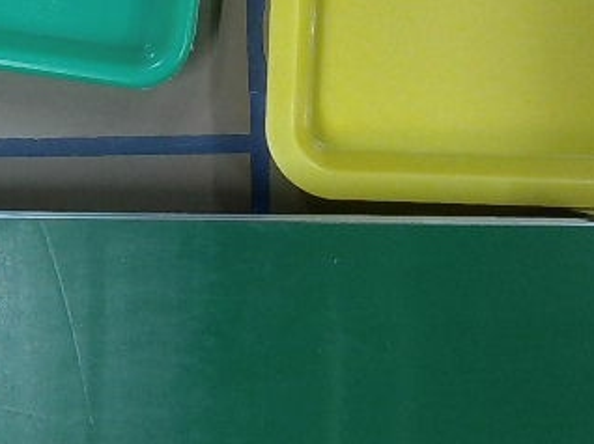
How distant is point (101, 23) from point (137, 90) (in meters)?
0.04

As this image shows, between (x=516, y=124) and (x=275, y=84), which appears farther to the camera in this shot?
(x=516, y=124)

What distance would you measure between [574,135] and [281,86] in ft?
0.52

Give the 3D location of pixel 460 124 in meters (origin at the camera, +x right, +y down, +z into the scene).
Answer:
(0.084, -0.051, 0.461)

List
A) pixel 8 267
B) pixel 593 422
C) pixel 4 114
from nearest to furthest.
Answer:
pixel 8 267 < pixel 593 422 < pixel 4 114

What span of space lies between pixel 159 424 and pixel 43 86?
0.605 ft

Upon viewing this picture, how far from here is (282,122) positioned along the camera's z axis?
427 mm

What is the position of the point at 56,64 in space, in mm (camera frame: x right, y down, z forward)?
(-118, -78, 420)

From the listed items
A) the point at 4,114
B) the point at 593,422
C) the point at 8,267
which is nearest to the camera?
the point at 8,267

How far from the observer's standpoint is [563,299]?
1.329ft

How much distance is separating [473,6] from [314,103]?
95 mm

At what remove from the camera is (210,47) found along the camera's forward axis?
448 mm

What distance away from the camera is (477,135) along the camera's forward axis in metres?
0.46

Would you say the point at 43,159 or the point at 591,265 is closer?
the point at 591,265

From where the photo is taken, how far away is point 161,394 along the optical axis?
1.302ft

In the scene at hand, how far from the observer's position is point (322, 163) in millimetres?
435

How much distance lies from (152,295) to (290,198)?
4.09 inches

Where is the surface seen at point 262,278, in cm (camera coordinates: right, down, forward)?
(-1.6, 2.6, 39.4)

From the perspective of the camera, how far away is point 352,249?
39.5 centimetres

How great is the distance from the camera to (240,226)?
390 mm

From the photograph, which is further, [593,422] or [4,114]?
[4,114]

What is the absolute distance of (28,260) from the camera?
0.39 meters

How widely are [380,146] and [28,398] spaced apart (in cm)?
21.7
